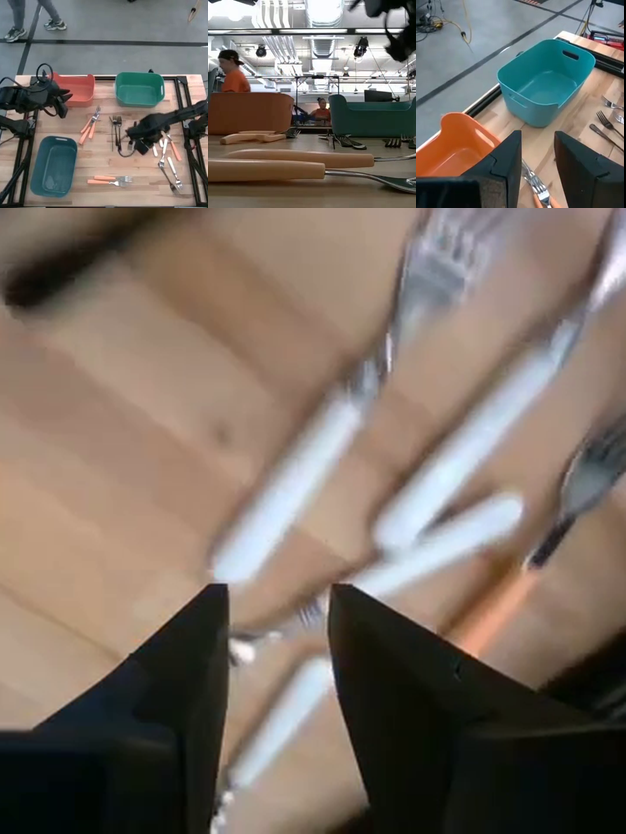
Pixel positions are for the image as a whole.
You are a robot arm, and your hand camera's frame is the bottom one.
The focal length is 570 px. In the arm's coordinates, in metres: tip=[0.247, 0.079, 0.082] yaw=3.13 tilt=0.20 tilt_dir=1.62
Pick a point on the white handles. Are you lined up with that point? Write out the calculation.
White handles: at (298, 483)
Spot straight below the gripper: (267, 422)
Error right in the picture ≈ 0.011 m
Error up in the picture ≈ -0.021 m
Picture right, in the arm's axes = (cos(yaw), sin(yaw)) = (cos(3.13), sin(3.13)) = (-1.000, 0.012)
Picture up, in the arm's axes = (-sin(yaw), cos(yaw)) = (-0.012, -1.000)
Move = error right × picture right + error up × picture up = 0.011 × (-1.000, 0.012) + (-0.021) × (-0.012, -1.000) = (-0.011, 0.021) m
Target = tip + move = (0.247, 0.079) + (-0.011, 0.021) = (0.236, 0.100) m
Length of the move = √((-0.011)² + 0.021²) = 0.024 m
Lined up (within 0.02 m)? 0.024 ≥ 0.02, so no
